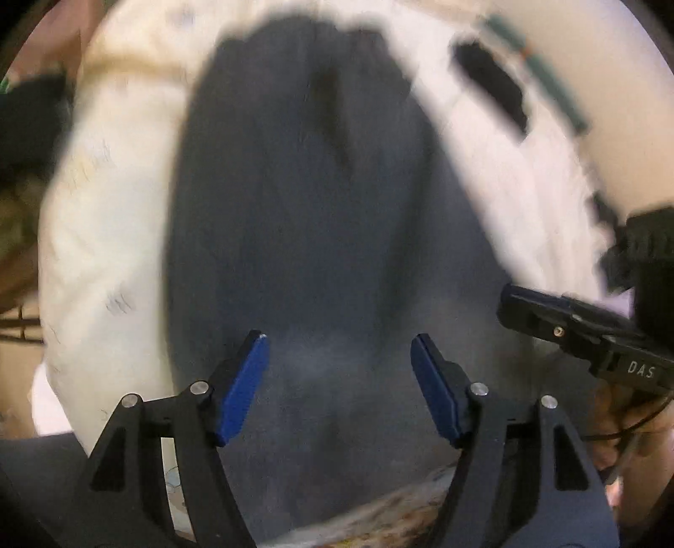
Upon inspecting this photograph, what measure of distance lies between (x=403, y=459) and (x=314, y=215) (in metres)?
0.205

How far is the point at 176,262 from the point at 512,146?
52.5 centimetres

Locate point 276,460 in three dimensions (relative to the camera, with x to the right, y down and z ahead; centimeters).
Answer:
(-4.1, 12.7, 13.6)

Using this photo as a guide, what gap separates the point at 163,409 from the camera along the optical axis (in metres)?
0.061

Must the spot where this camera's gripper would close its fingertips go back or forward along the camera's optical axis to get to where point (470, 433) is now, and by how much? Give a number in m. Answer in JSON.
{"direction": "back", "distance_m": 0.072}

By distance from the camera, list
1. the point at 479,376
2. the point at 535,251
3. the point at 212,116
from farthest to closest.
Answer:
the point at 535,251, the point at 479,376, the point at 212,116

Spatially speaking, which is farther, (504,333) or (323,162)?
(504,333)

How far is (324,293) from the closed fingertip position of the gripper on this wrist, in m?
0.047

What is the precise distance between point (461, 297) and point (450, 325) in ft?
0.096

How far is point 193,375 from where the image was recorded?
0.132 metres

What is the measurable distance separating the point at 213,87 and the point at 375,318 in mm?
237

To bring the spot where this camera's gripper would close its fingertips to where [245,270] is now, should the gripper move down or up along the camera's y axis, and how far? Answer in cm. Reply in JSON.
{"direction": "up", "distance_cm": 3.5}

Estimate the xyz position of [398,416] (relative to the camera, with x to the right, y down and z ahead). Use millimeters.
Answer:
(47, 112, 173)

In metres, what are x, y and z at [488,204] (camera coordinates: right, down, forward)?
(0.188, -0.082, 0.278)

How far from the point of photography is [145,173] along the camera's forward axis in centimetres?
14.2

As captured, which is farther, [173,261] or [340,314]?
[340,314]

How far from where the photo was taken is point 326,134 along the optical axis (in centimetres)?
18.7

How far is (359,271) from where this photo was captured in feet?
0.604

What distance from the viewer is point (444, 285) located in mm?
216

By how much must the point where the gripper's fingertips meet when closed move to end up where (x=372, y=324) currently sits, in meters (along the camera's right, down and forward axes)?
(0.025, 0.004, 0.051)

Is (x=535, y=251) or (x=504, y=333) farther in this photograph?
(x=535, y=251)

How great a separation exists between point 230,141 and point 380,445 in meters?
0.255

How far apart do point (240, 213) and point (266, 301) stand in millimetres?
61

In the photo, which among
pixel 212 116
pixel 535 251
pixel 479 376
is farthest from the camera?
pixel 535 251

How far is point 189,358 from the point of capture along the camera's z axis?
0.134 m

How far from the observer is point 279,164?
6.82 inches

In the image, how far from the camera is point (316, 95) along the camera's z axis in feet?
0.619
